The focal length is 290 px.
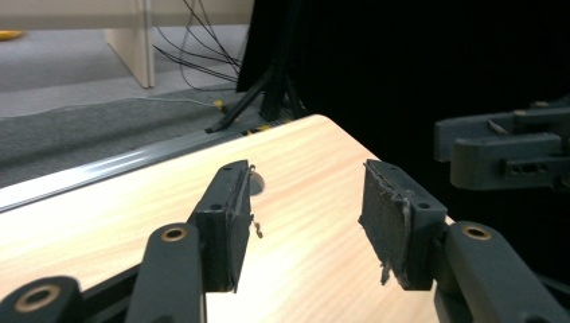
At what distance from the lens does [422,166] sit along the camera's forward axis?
3.376ft

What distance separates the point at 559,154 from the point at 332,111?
1.195 m

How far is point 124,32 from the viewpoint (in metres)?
1.476

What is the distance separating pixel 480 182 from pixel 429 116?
3.065 feet

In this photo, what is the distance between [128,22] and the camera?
1.260m

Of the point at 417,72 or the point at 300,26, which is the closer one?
the point at 417,72

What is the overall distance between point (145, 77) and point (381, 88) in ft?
3.725

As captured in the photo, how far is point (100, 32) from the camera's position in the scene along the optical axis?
5.779 ft

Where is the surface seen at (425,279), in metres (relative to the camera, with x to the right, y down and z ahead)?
(0.037, 0.031, 0.077)

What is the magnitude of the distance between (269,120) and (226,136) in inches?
10.87

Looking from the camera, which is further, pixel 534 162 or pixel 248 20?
pixel 248 20

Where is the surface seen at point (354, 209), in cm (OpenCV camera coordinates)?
(10.1, 6.9, 42.7)

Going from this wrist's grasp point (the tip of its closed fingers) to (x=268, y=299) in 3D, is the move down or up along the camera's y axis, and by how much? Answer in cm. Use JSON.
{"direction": "down", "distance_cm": 13.6}

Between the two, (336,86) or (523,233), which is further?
(336,86)

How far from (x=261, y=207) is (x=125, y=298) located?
1.061ft

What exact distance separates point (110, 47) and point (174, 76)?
425mm

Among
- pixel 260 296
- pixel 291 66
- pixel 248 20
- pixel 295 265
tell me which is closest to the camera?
pixel 260 296

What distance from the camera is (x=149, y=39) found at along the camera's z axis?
1356mm

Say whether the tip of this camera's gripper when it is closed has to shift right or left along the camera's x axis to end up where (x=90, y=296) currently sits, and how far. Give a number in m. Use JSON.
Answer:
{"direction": "left", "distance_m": 0.049}

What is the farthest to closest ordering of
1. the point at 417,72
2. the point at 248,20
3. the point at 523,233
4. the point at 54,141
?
1. the point at 248,20
2. the point at 54,141
3. the point at 417,72
4. the point at 523,233

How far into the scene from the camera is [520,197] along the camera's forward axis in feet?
2.604

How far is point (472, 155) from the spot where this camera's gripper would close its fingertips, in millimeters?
79

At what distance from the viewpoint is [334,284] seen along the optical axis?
33.4 cm

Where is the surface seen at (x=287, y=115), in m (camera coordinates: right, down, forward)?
(0.010, -0.260, 1.630)

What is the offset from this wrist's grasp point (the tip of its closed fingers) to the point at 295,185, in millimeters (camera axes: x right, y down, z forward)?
(5, 27, 318)

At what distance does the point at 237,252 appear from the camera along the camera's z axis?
8.1 centimetres

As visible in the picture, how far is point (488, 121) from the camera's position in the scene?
0.162 meters
